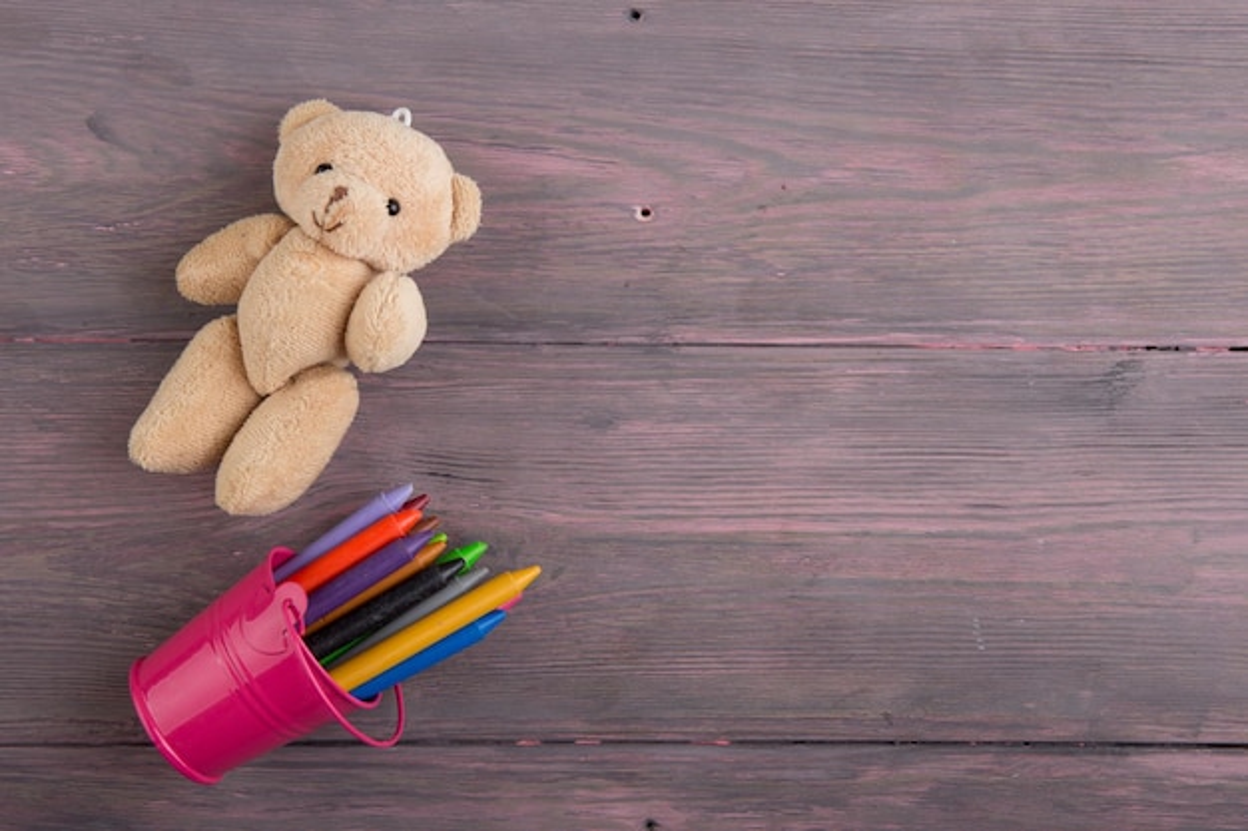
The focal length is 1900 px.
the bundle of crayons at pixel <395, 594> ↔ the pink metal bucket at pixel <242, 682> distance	6 centimeters
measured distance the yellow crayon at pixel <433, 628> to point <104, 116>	21 centimeters
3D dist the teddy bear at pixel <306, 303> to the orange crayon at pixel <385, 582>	10 centimeters
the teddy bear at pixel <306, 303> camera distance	61 centimeters
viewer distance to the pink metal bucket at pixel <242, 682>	61 centimeters
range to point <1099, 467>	68 centimeters
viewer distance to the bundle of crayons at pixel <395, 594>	63 centimeters
